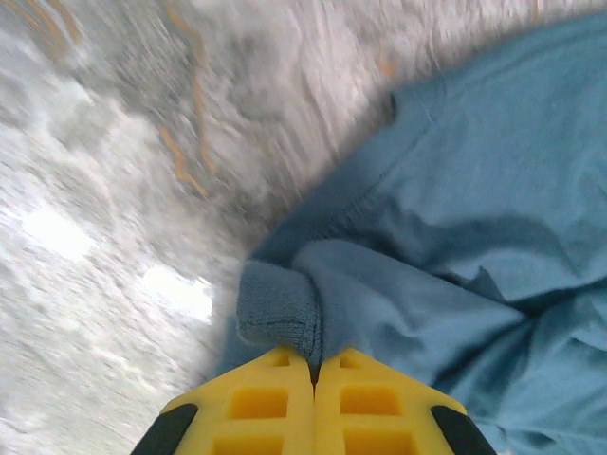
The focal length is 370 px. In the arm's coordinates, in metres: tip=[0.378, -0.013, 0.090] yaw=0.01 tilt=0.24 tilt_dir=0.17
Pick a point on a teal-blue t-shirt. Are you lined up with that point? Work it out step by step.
Teal-blue t-shirt: pixel (280, 309)
Going straight down, the gripper lands at: (273, 246)
Error right in the picture: about -0.007 m
Error up in the picture: about 0.014 m, after correcting for the viewing angle (in raw pixels, the point is below the landing spot)
Picture right, in the arm's axes = (cos(yaw), sin(yaw)) = (cos(0.01), sin(0.01)) = (1.000, 0.010)
Picture up, in the arm's axes = (-sin(yaw), cos(yaw)) = (-0.010, 1.000)
Move = error right * picture right + error up * picture up = -0.007 * (1.000, 0.010) + 0.014 * (-0.010, 1.000) = (-0.007, 0.014) m
Goal = tip + move = (0.378, -0.013) + (-0.007, 0.014) = (0.371, 0.001) m
Length of the move = sqrt((-0.007)^2 + 0.014^2) = 0.016 m
Lined up (within 0.02 m)? 0.016 < 0.02, so yes
